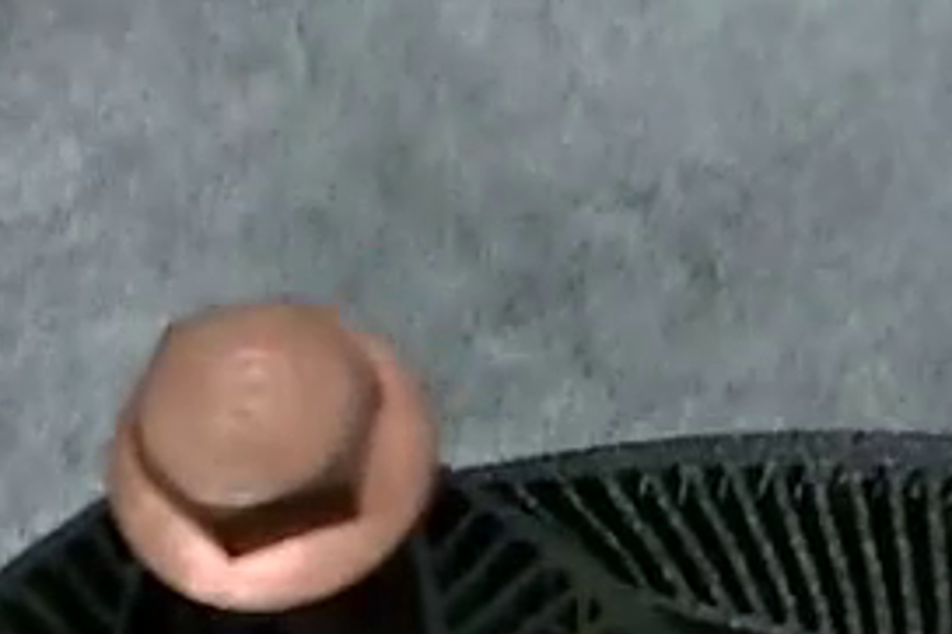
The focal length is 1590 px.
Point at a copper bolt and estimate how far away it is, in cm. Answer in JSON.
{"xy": [274, 453], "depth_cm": 11.1}
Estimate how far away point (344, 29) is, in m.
0.342
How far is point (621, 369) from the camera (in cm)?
32.7
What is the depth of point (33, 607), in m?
0.109
